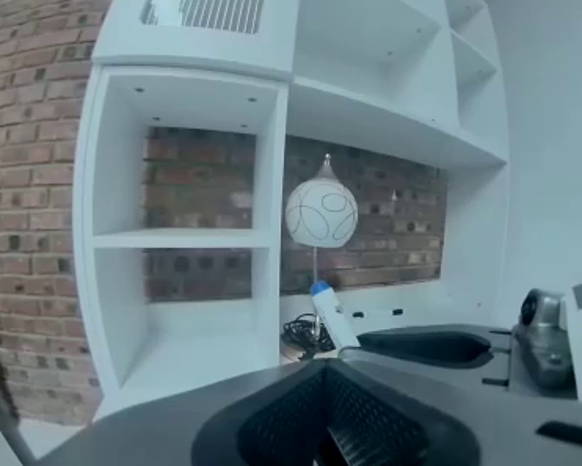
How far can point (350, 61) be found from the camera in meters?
0.616

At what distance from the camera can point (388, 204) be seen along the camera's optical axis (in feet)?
2.518

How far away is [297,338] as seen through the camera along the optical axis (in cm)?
47.0

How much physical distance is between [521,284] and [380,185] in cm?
55.1

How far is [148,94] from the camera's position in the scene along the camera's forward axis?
1.121 ft

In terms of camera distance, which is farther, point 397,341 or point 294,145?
point 294,145

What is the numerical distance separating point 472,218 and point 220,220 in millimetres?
795

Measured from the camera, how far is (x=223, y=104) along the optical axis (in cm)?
39.2

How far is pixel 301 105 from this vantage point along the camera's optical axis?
422 millimetres

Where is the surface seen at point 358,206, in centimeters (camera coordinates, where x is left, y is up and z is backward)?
(-21.5, 8.7, -73.6)

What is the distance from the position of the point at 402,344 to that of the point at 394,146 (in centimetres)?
59.4

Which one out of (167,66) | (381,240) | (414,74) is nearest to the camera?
(167,66)

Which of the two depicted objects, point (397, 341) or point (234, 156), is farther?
point (234, 156)

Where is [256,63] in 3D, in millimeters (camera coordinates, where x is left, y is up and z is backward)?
(55, 245, -307)

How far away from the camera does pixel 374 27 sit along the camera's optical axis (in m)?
0.500

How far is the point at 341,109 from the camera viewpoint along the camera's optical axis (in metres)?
0.419

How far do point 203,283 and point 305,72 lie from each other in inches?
24.84

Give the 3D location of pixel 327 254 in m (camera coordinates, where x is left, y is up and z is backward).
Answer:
(-0.110, -0.067, -0.718)

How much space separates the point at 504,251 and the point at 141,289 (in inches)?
38.89

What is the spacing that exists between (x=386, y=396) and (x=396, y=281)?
0.833 m

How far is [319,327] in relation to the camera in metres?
0.437

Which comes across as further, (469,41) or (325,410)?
(469,41)

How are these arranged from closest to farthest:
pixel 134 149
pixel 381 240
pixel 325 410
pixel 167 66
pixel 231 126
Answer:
1. pixel 325 410
2. pixel 167 66
3. pixel 134 149
4. pixel 231 126
5. pixel 381 240
